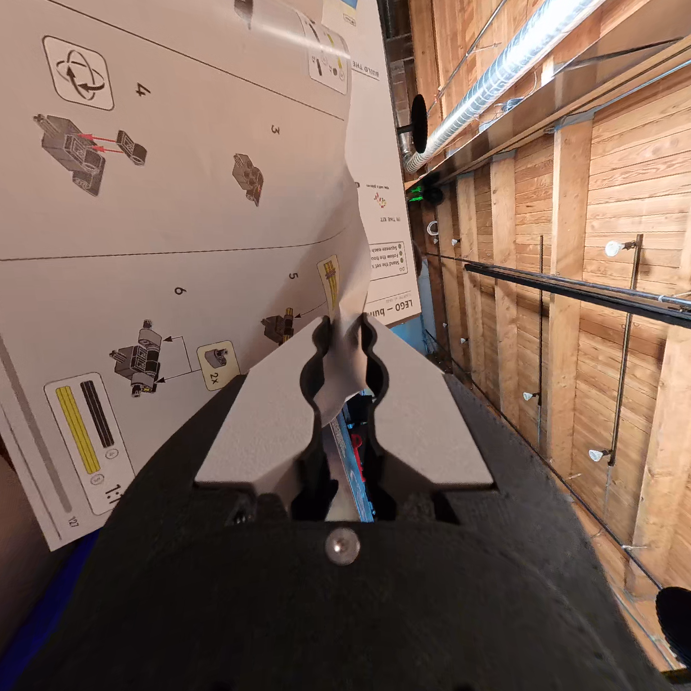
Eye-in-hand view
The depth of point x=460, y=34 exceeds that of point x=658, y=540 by 5.0 feet.
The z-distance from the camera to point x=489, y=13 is 11.1 feet.
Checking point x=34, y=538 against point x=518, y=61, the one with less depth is point x=34, y=538.
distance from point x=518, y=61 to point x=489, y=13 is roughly 6.7 feet
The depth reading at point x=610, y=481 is 10.8 feet.
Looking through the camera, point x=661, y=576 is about 9.7 feet away.
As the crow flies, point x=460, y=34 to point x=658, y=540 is 22.2 feet.
